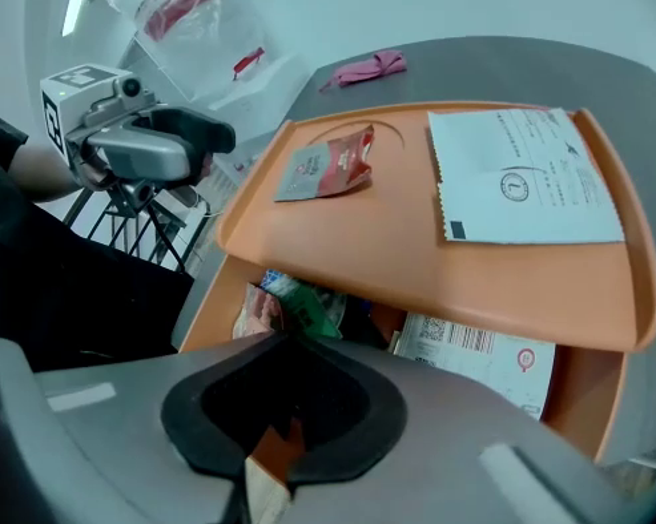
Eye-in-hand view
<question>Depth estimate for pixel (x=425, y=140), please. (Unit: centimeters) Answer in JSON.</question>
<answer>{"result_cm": 10.5}</answer>
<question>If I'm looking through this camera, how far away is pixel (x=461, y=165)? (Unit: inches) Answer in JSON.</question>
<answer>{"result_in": 3.1}</answer>
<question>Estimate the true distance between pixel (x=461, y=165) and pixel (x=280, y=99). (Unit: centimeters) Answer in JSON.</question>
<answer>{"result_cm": 44.5}</answer>
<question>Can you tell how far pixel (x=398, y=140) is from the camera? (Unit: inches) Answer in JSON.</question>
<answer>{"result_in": 4.4}</answer>
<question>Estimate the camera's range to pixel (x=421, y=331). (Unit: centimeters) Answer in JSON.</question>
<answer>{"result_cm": 11.6}</answer>
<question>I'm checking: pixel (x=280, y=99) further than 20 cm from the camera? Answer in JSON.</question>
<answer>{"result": true}</answer>
